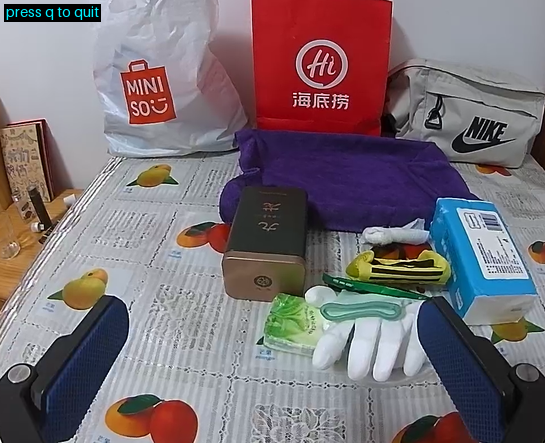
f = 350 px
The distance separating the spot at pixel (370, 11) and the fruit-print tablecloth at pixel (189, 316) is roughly 19.9 inches.
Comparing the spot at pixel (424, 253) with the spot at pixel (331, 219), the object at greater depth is the spot at pixel (331, 219).
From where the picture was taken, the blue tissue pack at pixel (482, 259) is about 12.6 inches away.
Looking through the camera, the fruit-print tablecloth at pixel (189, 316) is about 13.5 inches away.
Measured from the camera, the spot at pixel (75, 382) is 2.9 inches away.
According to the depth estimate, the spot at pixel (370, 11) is 18.0 inches from the camera.
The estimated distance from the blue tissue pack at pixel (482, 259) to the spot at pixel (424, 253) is 2.7 inches.
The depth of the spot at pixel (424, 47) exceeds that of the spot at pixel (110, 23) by 7.0 inches.
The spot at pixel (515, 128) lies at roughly 21.0 inches from the camera.
